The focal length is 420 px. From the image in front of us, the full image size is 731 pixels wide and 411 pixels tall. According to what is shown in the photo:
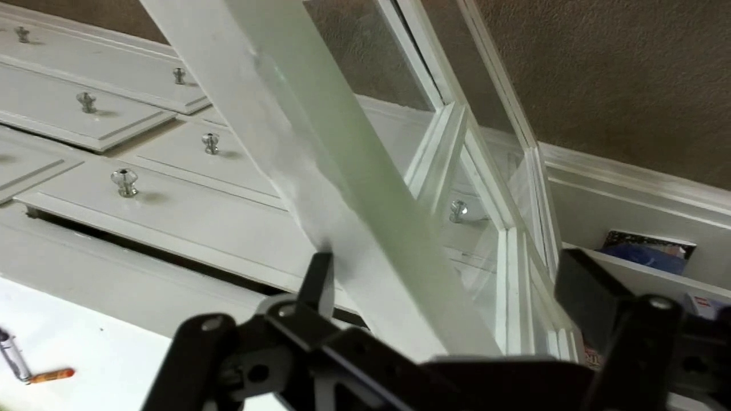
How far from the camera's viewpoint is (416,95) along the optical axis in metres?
0.357

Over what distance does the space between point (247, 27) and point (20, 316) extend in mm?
518

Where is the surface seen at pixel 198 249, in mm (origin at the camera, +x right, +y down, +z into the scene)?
(-205, 49, 504)

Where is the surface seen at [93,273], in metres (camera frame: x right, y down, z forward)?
(-0.303, 0.072, 0.460)

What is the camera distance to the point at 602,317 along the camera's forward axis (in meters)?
0.131

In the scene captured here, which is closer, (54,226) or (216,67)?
(216,67)

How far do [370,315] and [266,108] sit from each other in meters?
0.084

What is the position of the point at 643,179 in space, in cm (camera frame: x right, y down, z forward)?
(66.8, -7.1, 101.8)

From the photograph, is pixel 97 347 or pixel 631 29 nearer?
pixel 97 347

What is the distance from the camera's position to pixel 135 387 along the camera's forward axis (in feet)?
1.493

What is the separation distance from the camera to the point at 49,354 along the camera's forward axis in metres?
0.485

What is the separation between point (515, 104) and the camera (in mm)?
881

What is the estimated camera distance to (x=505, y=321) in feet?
0.965

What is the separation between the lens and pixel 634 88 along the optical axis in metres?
0.965

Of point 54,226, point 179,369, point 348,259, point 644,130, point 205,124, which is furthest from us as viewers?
point 644,130

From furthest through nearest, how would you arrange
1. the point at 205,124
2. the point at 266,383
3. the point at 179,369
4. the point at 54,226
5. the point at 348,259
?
the point at 205,124 > the point at 54,226 > the point at 348,259 > the point at 266,383 > the point at 179,369

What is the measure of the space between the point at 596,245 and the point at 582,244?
1.24 inches

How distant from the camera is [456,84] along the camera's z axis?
359 mm

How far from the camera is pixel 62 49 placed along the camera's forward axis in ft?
3.400

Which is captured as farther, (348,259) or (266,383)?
(348,259)

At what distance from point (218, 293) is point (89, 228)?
0.649 feet

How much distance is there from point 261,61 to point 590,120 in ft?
3.549

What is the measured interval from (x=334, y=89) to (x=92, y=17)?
1474 mm
